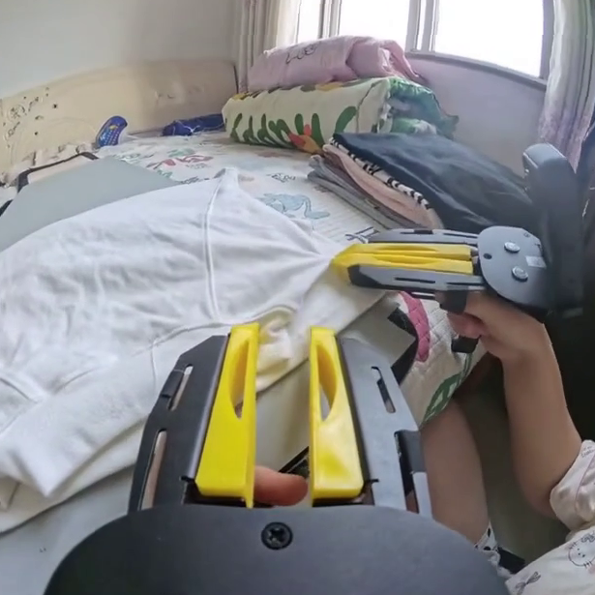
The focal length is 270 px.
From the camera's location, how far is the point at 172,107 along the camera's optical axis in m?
2.099

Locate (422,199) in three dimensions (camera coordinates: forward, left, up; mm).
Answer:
(455, -227, 181)

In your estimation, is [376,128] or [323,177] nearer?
[323,177]

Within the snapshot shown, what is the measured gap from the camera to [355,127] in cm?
90.8

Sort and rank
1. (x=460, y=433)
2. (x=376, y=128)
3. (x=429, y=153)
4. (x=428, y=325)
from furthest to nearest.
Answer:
1. (x=376, y=128)
2. (x=429, y=153)
3. (x=460, y=433)
4. (x=428, y=325)

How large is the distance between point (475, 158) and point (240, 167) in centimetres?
68.7

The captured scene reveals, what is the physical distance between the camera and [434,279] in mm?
185

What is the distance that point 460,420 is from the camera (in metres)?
0.451

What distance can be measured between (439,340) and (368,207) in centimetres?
36.4

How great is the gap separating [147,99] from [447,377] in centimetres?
295.7

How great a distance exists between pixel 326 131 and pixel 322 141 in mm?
64

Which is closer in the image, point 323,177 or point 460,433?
point 460,433

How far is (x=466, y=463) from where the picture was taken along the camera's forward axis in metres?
0.412

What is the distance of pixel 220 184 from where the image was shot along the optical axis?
1.610 ft

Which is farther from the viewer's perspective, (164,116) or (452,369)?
(164,116)

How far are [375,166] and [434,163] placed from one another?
0.435 feet

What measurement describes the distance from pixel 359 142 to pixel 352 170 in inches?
3.97

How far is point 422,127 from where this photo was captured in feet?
3.207

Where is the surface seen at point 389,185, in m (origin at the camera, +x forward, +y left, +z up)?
(0.524, -0.189, 0.233)

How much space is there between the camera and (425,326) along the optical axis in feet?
0.988

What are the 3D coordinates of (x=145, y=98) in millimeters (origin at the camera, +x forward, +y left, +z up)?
(1890, 1347, 1866)

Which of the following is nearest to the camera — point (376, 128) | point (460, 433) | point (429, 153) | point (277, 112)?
point (460, 433)

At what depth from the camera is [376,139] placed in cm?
65.5
